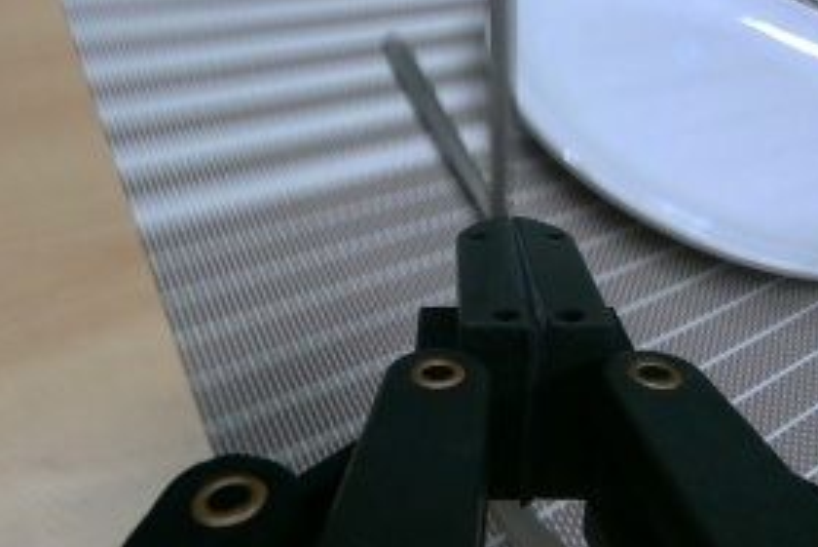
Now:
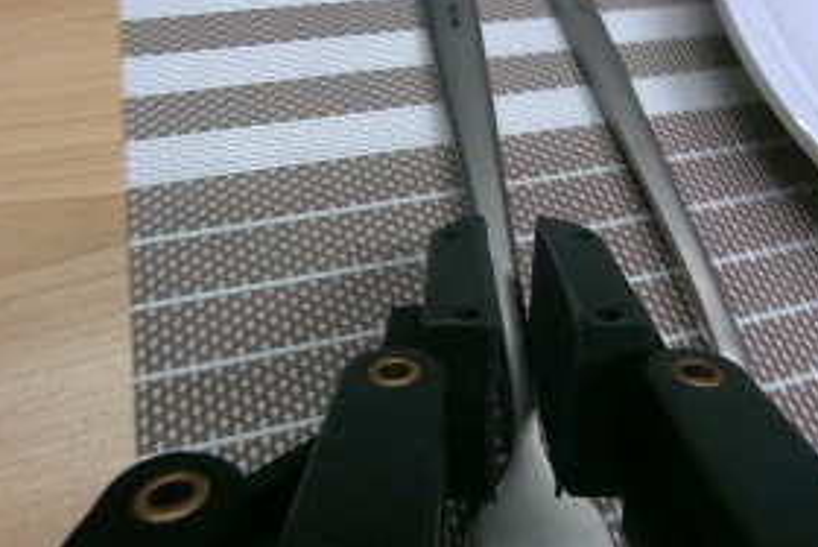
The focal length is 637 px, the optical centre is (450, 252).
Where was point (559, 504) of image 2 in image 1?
hidden
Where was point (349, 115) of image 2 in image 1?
[274, 168]
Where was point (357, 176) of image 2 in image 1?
[294, 213]
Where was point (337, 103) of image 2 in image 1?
[264, 160]
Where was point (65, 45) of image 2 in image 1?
[65, 149]
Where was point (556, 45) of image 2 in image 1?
[405, 110]
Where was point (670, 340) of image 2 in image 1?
hidden
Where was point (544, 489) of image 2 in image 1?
hidden
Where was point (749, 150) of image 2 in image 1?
[535, 163]
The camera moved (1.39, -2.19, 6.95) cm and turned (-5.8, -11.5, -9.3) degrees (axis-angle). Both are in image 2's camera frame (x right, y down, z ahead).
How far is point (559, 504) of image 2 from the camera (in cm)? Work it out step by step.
Match in image 1: hidden, so can't triangulate
Estimated depth ≈ 8.6 cm
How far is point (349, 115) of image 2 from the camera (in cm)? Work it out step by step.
Match in image 1: (274, 168)
Lens distortion: small
Corrected for the turn = (274, 168) rotated by (5.8, 11.5, 9.3) degrees = (424, 88)
Parallax in x = 424 - 349 = 75 px
Pixels from centre = 424 - 450 = -26 px
Depth = (focal length × move right - pixels from centre × move ahead) / parallax = (637 × 1.39 - (-26) × 6.95) / 75 = (885.43 - (-180.7)) / 75 = 1066.13 / 75 = 14.2 cm
